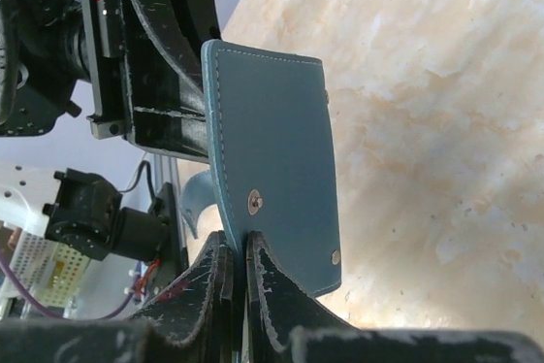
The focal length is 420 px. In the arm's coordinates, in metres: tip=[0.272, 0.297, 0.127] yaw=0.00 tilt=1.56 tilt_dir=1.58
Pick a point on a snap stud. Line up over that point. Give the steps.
Snap stud: pixel (255, 202)
Going straight down, the gripper lands at: (440, 312)
Error right in the image ≈ 0.023 m, ignoring height (the point only appears left of the landing spot because of the viewpoint)
Error up in the image ≈ -0.002 m
Image right, in the arm's axes = (cos(yaw), sin(yaw)) = (cos(0.00), sin(0.00)) = (1.000, 0.000)
Image up, in the arm's axes = (-sin(yaw), cos(yaw)) = (0.000, 1.000)
Move = error right × image right + error up × image up = 0.023 × (1.000, 0.000) + (-0.002) × (0.000, 1.000) = (0.023, -0.002) m
Target = tip + move = (0.272, 0.297) + (0.023, -0.002) = (0.295, 0.295) m
Length of the move = √(0.023² + (-0.002)²) = 0.023 m
Lined up before moving (within 0.02 m)? 0.023 ≥ 0.02, so no
